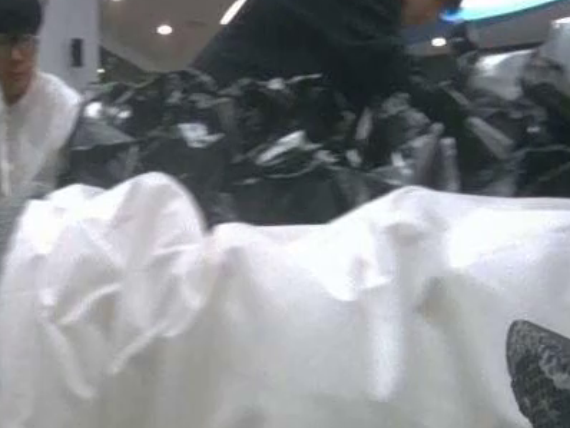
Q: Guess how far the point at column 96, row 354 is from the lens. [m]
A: The depth is 0.378 metres.
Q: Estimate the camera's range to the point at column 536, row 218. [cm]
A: Its depth is about 38.9 centimetres.
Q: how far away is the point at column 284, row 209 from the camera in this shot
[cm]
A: 77.7 centimetres, roughly.
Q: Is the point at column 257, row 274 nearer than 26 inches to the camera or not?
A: Yes
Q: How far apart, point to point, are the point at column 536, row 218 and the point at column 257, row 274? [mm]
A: approx 147 millimetres
